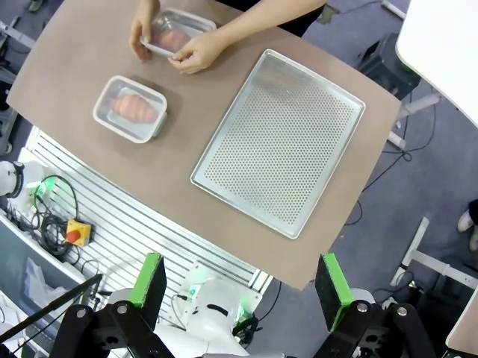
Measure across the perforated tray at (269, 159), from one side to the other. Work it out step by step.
Actual size ≈ 30.8 cm
Edges: (226, 112), (332, 172)
Size in the image = √((332 − 226)² + (172 − 112)²) = 122 px
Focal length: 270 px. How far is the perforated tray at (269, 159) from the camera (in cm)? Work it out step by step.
Depth = focal length × actual size / size in the image = 270 × 30.8 / 122 = 68.2 cm
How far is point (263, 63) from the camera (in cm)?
66.5
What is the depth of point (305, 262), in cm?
67.1
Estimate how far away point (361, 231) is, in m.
1.539
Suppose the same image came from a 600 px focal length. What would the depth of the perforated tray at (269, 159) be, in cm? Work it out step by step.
Depth = focal length × actual size / size in the image = 600 × 30.8 / 122 = 151.5 cm
